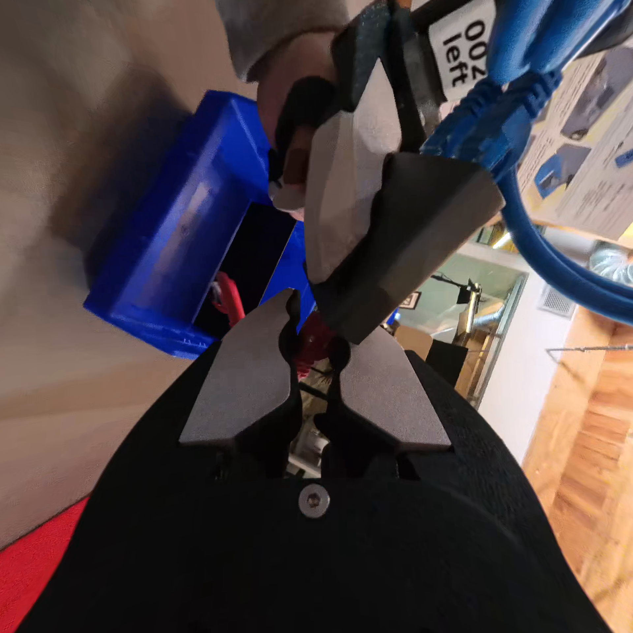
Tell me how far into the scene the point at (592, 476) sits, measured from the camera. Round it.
279 cm.
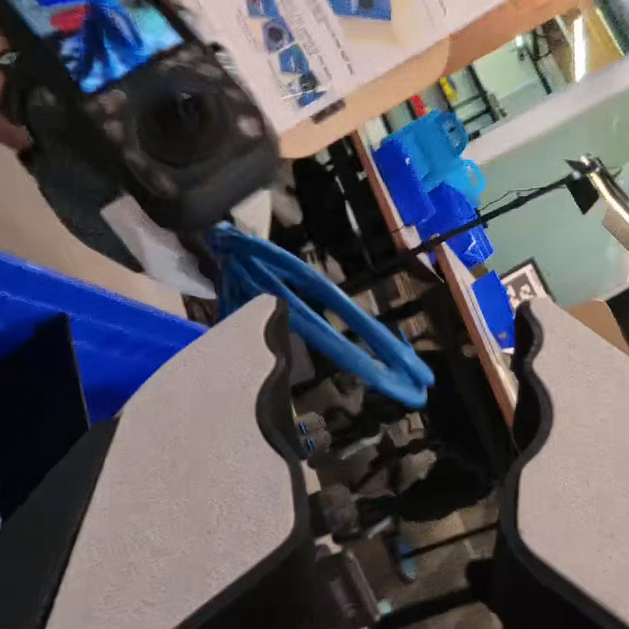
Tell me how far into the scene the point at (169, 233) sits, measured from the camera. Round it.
29 cm.
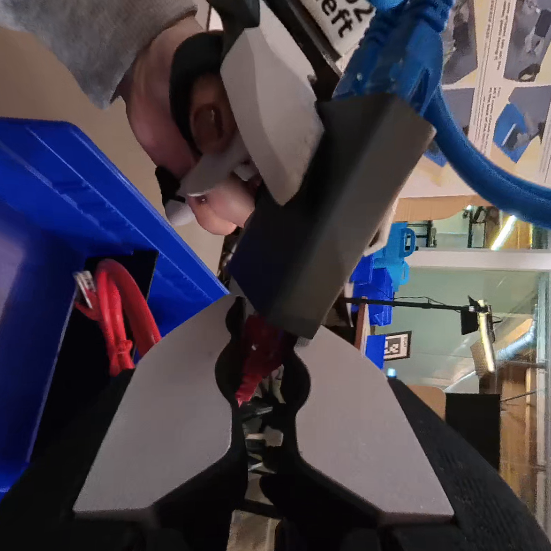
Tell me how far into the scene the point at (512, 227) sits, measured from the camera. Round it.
439 cm.
